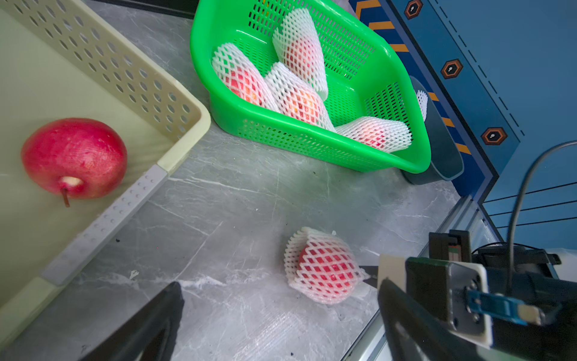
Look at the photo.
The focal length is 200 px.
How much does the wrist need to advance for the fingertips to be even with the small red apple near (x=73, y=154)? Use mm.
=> 73 mm
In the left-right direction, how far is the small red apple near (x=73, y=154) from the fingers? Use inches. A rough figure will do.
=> 6 in to the left
